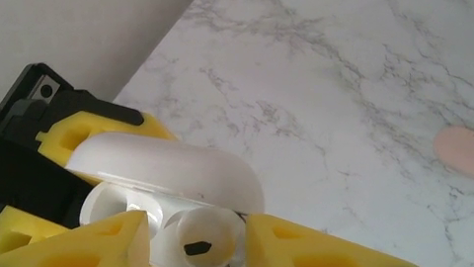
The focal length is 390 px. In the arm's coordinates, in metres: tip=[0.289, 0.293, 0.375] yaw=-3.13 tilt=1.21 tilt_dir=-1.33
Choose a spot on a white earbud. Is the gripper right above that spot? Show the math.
White earbud: pixel (200, 240)
Going straight down, the gripper lands at: (213, 237)
Error right in the image ≈ -0.004 m
Error up in the image ≈ 0.000 m
Image right, in the arm's axes = (cos(yaw), sin(yaw)) = (cos(-3.13), sin(-3.13)) = (-1.000, -0.012)
Image up, in the arm's axes = (-sin(yaw), cos(yaw)) = (0.012, -1.000)
Move = error right · image right + error up · image up = -0.004 · (-1.000, -0.012) + 0.000 · (0.012, -1.000) = (0.004, 0.000) m
Target = tip + move = (0.289, 0.293) + (0.004, 0.000) = (0.293, 0.293) m
Distance to move = √(0.004² + 0.000²) = 0.004 m
Lined up (within 0.02 m)? 0.004 < 0.02, so yes
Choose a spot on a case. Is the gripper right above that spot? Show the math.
Case: pixel (166, 166)
Going straight down, the gripper lands at: (213, 237)
Error right in the image ≈ -0.005 m
Error up in the image ≈ 0.014 m
Image right, in the arm's axes = (cos(yaw), sin(yaw)) = (cos(-3.13), sin(-3.13)) = (-1.000, -0.012)
Image up, in the arm's axes = (-sin(yaw), cos(yaw)) = (0.012, -1.000)
Move = error right · image right + error up · image up = -0.005 · (-1.000, -0.012) + 0.014 · (0.012, -1.000) = (0.005, -0.014) m
Target = tip + move = (0.289, 0.293) + (0.005, -0.014) = (0.294, 0.279) m
Distance to move = √(0.005² + (-0.014)²) = 0.015 m
Lined up (within 0.02 m)? 0.015 < 0.02, so yes
